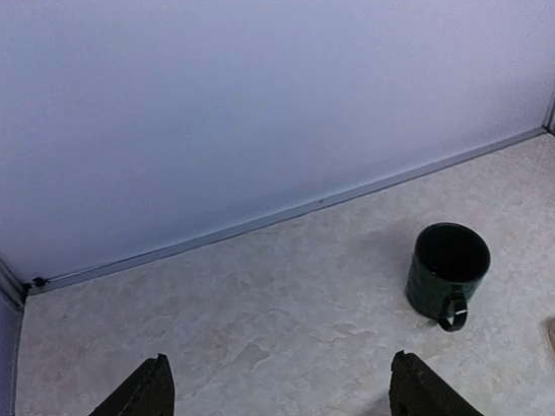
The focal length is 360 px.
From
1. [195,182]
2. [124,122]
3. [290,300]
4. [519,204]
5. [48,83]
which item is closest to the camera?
[48,83]

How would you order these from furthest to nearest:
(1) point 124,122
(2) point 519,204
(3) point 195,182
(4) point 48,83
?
(2) point 519,204 > (3) point 195,182 > (1) point 124,122 > (4) point 48,83

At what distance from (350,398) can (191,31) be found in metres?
0.430

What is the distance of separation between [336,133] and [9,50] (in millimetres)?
441

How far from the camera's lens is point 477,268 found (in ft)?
1.192

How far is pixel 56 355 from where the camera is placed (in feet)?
1.288

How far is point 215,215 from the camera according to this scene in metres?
0.529

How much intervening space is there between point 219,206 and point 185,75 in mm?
204

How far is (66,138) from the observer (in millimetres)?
373

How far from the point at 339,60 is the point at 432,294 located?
309 millimetres

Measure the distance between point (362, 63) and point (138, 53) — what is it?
11.34 inches

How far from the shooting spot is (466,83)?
534 millimetres

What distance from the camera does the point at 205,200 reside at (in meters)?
0.505

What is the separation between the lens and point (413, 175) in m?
0.596

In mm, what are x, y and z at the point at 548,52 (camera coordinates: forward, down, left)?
(557, -325, -576)

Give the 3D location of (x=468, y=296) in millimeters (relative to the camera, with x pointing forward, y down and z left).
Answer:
(349, 99, -209)

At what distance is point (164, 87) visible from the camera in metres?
0.383

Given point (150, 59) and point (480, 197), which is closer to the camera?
point (150, 59)

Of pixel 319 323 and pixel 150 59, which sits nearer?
pixel 150 59

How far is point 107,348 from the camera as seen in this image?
403 millimetres

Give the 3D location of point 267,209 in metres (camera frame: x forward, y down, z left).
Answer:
(0.557, 0.002, 0.016)

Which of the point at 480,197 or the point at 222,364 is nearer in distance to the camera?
the point at 222,364

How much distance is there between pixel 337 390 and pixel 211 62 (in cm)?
38.9
